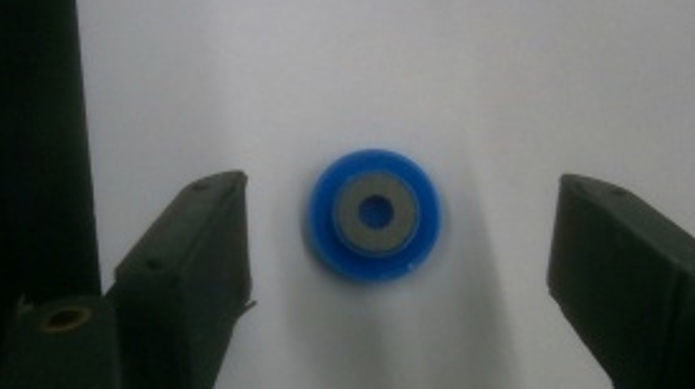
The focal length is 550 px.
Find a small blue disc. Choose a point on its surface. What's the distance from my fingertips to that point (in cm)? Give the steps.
Where the fingertips would meet: at (393, 203), depth ≈ 11.2 cm
Small blue disc: at (375, 203), depth ≈ 12.4 cm
Forward = object depth - fingertip depth = 12.4 - 11.2 = 1.2 cm
Right of the fingertips ≈ -0.3 cm
Down from the fingertips ≈ 0.1 cm
Total distance = √(forward² + right² + down²) = √(1.2² + (-0.3)² + 0.1²) = 1.2 cm
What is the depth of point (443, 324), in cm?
12.6
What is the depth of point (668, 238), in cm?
7.3
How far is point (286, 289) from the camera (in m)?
0.126
